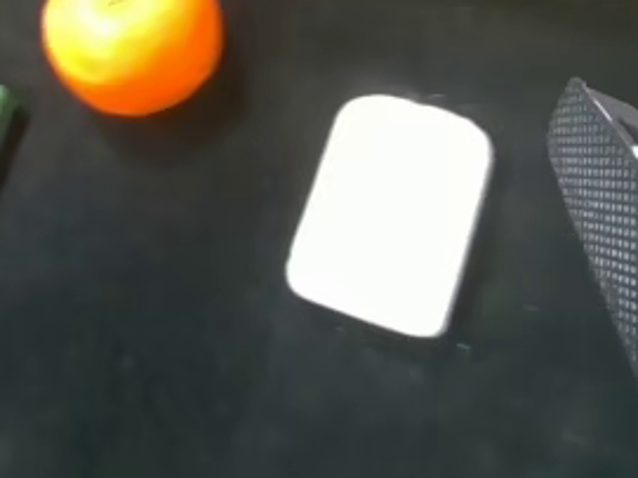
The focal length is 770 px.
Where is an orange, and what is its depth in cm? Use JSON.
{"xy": [130, 10], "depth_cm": 30.6}
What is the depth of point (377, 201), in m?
0.299
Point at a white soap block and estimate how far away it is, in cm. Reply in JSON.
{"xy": [380, 248], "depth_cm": 29.2}
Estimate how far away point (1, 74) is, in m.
0.368
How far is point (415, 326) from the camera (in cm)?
27.8
